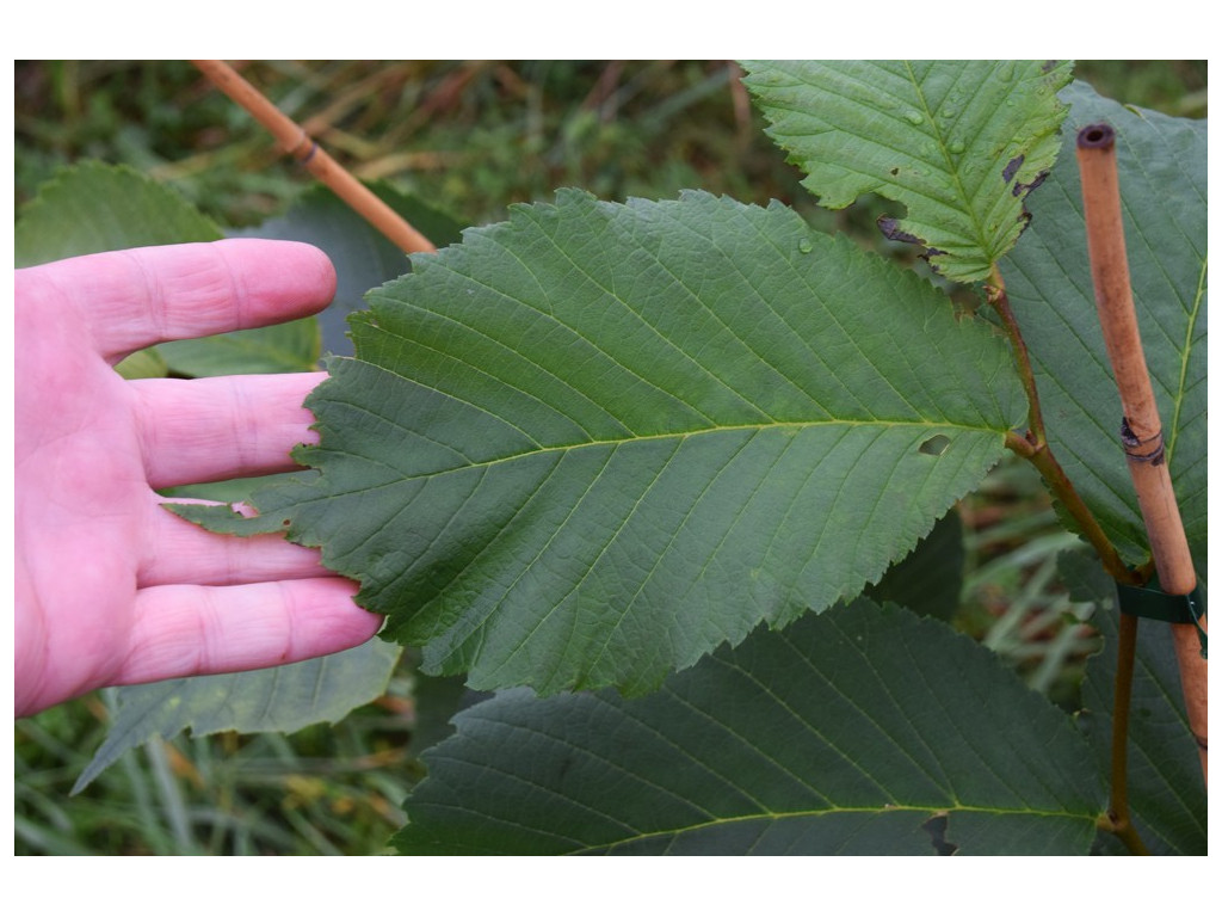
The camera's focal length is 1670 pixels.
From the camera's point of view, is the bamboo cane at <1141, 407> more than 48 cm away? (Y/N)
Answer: N
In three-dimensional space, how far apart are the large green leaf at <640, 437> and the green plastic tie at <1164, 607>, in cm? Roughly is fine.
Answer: They're about 12 cm apart.
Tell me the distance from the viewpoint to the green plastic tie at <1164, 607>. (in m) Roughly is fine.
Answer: It's roughly 0.35 m from the lens.
